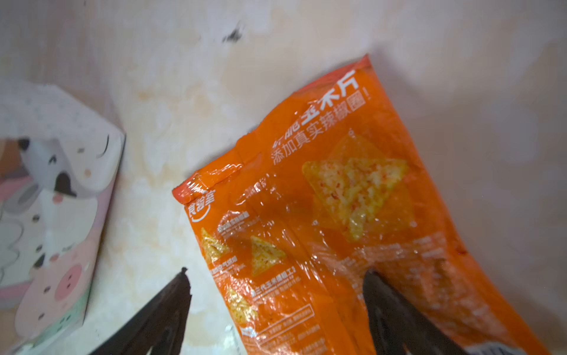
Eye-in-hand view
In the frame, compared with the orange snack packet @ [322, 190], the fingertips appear lower.
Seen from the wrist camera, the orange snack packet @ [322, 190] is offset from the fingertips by 0.9 in to the right.
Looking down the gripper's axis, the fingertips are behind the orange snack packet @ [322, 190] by 0.8 in.
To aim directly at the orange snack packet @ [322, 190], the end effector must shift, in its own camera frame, up.
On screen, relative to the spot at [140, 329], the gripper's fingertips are higher.
